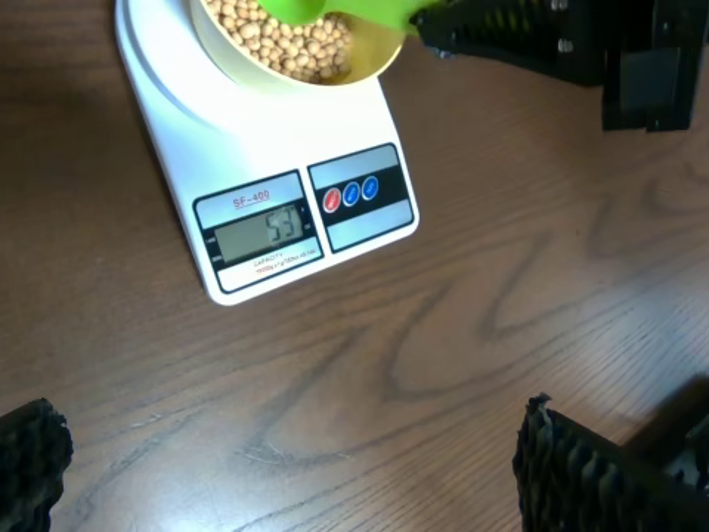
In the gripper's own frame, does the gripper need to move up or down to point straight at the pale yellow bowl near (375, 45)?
To aim directly at the pale yellow bowl near (375, 45), the end effector must shift, in its own frame, up.

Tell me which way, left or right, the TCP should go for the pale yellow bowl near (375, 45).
Right!

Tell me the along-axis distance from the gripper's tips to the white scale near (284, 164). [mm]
Around 209 millimetres to go.

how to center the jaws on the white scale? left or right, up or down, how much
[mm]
7 millimetres left and 1 millimetre up to line up with the white scale.

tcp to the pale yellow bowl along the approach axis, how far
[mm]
Roughly 218 millimetres ahead of the tips.

